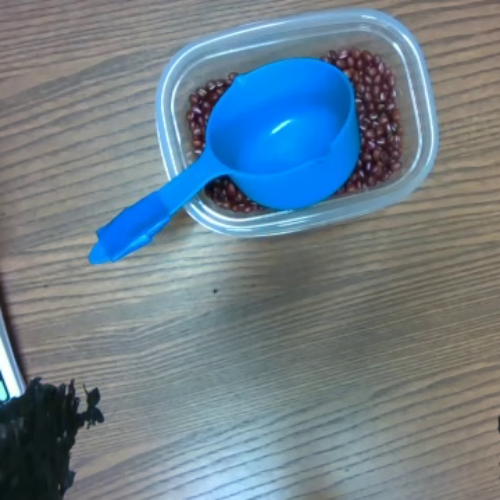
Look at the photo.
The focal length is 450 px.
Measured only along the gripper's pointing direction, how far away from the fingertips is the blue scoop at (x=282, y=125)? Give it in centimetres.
23 cm ahead.

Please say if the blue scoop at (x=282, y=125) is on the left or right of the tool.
The blue scoop at (x=282, y=125)? left.

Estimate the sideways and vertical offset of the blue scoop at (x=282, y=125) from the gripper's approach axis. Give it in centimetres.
The gripper should go 1 cm to the left and 2 cm up.

